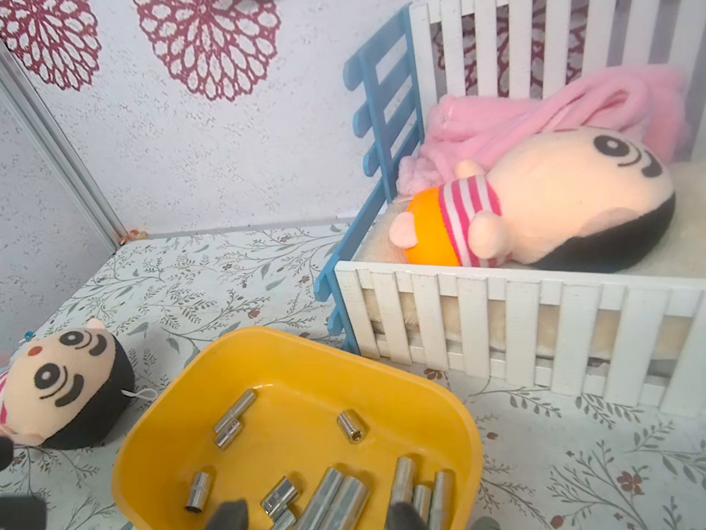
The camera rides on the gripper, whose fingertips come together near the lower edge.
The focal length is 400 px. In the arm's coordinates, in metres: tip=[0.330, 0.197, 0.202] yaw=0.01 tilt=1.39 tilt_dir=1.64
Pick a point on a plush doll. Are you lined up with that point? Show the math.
Plush doll: at (551, 202)
Going straight down, the gripper lands: below the picture
Error right in the picture ~ 0.142 m
Error up in the picture ~ 0.201 m
Picture right, in the arm's axes = (cos(yaw), sin(yaw)) = (cos(0.01), sin(0.01)) = (1.000, 0.010)
Picture up, in the arm's axes = (-sin(yaw), cos(yaw)) = (-0.010, 1.000)
Move = error right * picture right + error up * picture up = 0.142 * (1.000, 0.010) + 0.201 * (-0.010, 1.000) = (0.140, 0.202) m
New position = tip + move = (0.330, 0.197) + (0.140, 0.202) = (0.470, 0.399) m
Distance to move = sqrt(0.140**2 + 0.202**2) = 0.246 m
Lined up (within 0.02 m)? 0.246 >= 0.02, so no
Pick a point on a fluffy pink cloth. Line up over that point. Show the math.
Fluffy pink cloth: at (551, 110)
Going straight down, the gripper lands: below the picture
Error right in the picture ~ 0.193 m
Error up in the picture ~ 0.320 m
Picture right, in the arm's axes = (cos(yaw), sin(yaw)) = (cos(0.01), sin(0.01)) = (1.000, 0.010)
Picture up, in the arm's axes = (-sin(yaw), cos(yaw)) = (-0.010, 1.000)
Move = error right * picture right + error up * picture up = 0.193 * (1.000, 0.010) + 0.320 * (-0.010, 1.000) = (0.190, 0.322) m
New position = tip + move = (0.330, 0.197) + (0.190, 0.322) = (0.520, 0.519) m
Distance to move = sqrt(0.190**2 + 0.322**2) = 0.374 m
Already lined up (within 0.02 m)? 0.374 >= 0.02, so no
